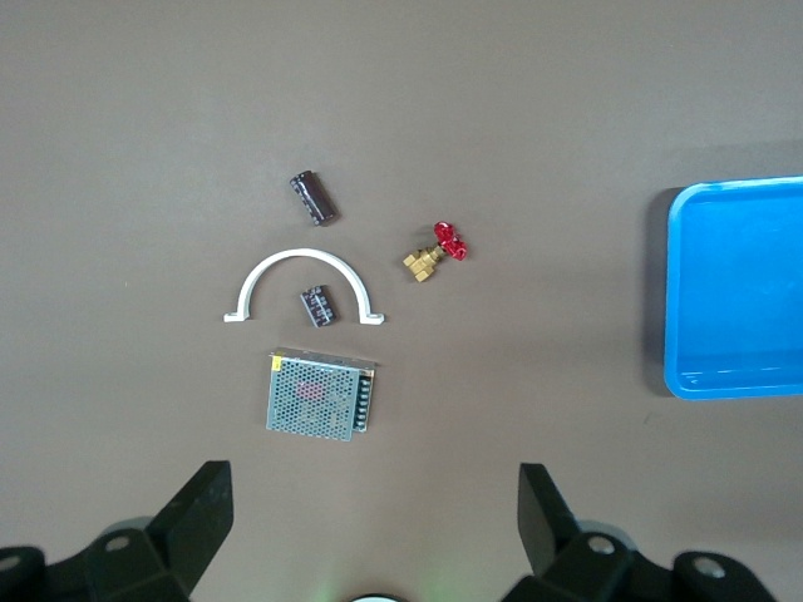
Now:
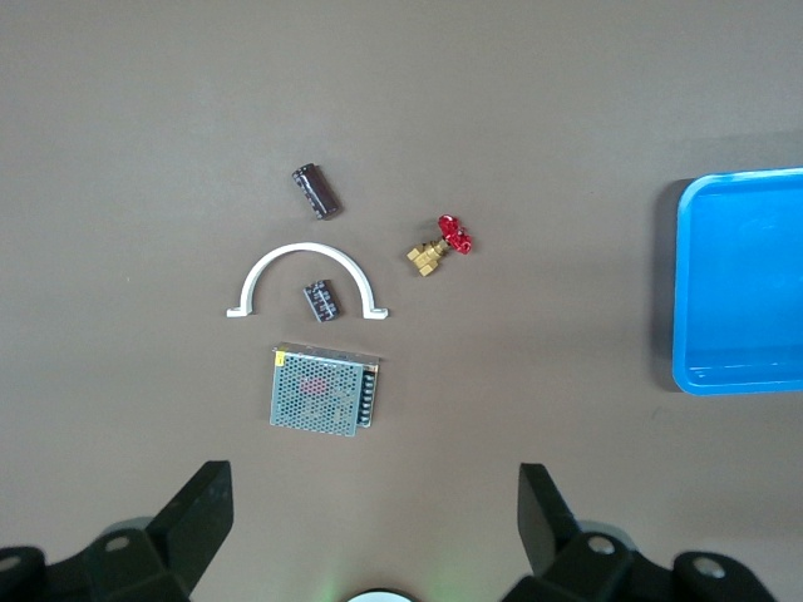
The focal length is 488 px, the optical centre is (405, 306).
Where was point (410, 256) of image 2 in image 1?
[406, 262]
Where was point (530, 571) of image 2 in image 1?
on the gripper
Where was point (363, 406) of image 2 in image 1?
[359, 411]
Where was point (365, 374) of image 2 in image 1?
[361, 379]
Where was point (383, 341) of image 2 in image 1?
[379, 346]
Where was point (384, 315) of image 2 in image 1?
[380, 320]
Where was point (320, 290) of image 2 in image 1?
[317, 295]
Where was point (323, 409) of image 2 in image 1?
[319, 414]
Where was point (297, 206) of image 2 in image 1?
[295, 212]
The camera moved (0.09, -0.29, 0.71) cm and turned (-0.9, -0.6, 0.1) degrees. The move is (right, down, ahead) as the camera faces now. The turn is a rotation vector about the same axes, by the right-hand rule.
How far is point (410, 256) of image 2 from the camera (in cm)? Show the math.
Match in image 1: (406, 262)
Lens distortion: small
With the camera's turn undone = (406, 262) rotated by (0.9, 0.6, -0.1) degrees = (411, 254)
Disparity in y = 254 - 256 = -2 px, too small to triangulate
Estimated depth ≈ 58.3 cm
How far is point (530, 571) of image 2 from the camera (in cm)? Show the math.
Match in image 1: it moves with the camera, so can't triangulate
Estimated depth ≈ 68.4 cm
